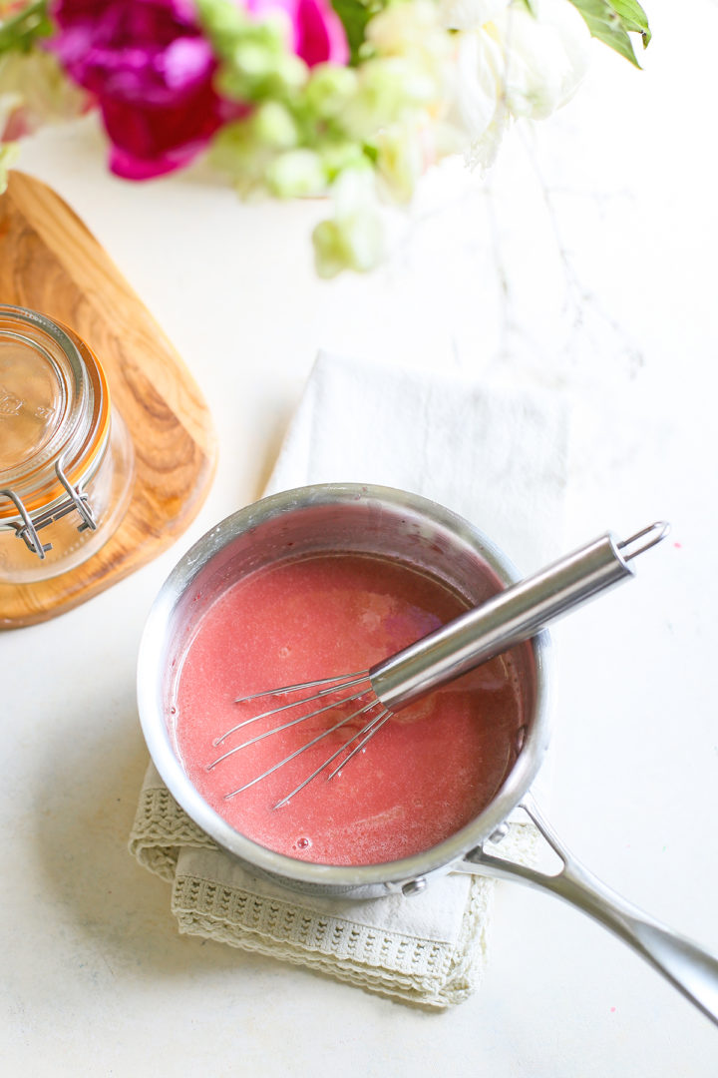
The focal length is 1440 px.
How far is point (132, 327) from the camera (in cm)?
67.2
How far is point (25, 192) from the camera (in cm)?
68.1
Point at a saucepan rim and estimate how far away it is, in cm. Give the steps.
Position in the image: (211, 816)
Endpoints: (204, 535), (450, 864)
Size in pixels = √((450 - 204)² + (864 - 535)²) = 411 px
Real size ≈ 15.5 cm
Distance = focal length · real size / size in pixels = 1440 · 15.5 / 411 = 54.3 cm
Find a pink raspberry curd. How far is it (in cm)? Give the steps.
Position in the image: (326, 644)
Endpoints: (193, 634), (491, 796)
Size in pixels = √((491 - 193)² + (796 - 634)²) = 339 px
Real size ≈ 13.7 cm
Distance = focal length · real size / size in pixels = 1440 · 13.7 / 339 = 58.2 cm
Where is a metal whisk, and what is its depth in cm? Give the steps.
Position in the image: (446, 651)
Endpoints: (206, 768), (668, 528)
Size in pixels = √((668 - 206)² + (768 - 528)²) = 521 px
Real size ≈ 19.8 cm
Distance = focal length · real size / size in pixels = 1440 · 19.8 / 521 = 54.7 cm
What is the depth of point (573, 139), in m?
0.728
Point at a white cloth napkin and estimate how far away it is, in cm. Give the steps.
Position in the image: (524, 521)
Endpoints: (313, 968), (453, 380)
Size in pixels = √((453 - 313)² + (968 - 380)²) = 604 px
Real size ≈ 27.2 cm
Distance = focal length · real size / size in pixels = 1440 · 27.2 / 604 = 64.8 cm
